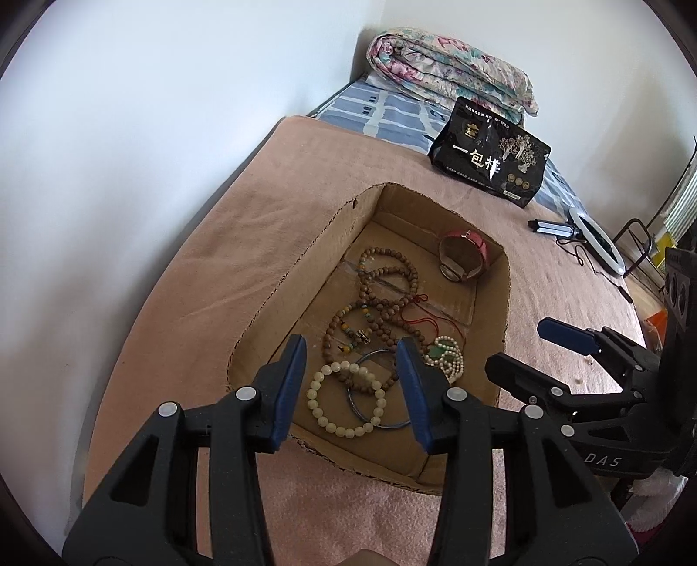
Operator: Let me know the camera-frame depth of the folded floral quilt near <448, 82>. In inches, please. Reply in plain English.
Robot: Along the camera's viewing axis, the folded floral quilt near <448, 82> is 31.7 inches out.
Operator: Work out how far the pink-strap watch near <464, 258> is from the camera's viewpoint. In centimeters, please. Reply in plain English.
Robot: The distance from the camera to the pink-strap watch near <464, 258> is 28.1 centimeters.
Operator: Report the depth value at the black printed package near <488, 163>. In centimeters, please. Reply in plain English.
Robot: The black printed package near <488, 163> lies at roughly 42.6 centimeters from the camera.
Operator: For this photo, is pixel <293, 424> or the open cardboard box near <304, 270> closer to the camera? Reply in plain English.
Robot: Comparing how far pixel <293, 424> and the open cardboard box near <304, 270> are from the camera, the nearer is pixel <293, 424>.
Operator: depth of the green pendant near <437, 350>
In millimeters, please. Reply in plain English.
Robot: The range from the camera to the green pendant near <437, 350> is 236 millimeters.
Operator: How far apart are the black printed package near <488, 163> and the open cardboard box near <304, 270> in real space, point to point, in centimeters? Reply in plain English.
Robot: Straight-line distance, the black printed package near <488, 163> to the open cardboard box near <304, 270>: 42.3 centimeters.
